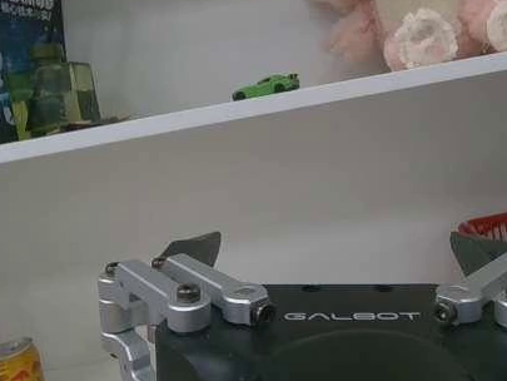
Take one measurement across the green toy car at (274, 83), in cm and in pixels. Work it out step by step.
Physical size ≈ 7.9 cm
Opposite edges: (233, 92), (298, 79)
Apparent size = √((298 − 233)² + (92 − 79)²) = 66 px
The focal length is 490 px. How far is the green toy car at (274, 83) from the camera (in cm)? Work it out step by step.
Distance = focal length × physical size / apparent size = 490 × 7.9 / 66 = 58.7 cm
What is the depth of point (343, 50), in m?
0.646
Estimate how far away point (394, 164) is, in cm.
73.8
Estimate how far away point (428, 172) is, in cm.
73.9
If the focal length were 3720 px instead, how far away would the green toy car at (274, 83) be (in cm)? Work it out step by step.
Distance = focal length × physical size / apparent size = 3720 × 7.9 / 66 = 445.3 cm
